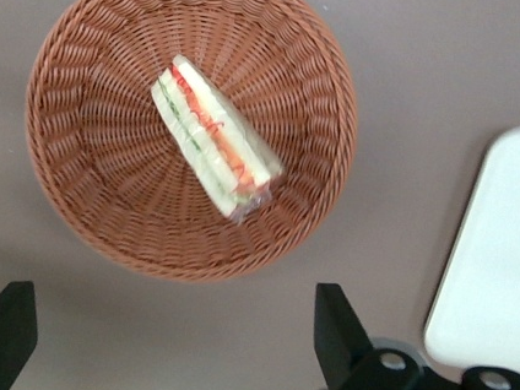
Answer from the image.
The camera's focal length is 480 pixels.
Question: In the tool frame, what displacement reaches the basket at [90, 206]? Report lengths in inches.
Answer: Left: 4.2 in, down: 2.5 in, forward: 11.5 in.

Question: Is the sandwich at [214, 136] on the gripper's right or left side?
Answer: Right.

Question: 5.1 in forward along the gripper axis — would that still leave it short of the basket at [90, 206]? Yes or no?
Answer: Yes.

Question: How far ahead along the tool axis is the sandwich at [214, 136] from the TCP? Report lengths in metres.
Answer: 0.218 m.

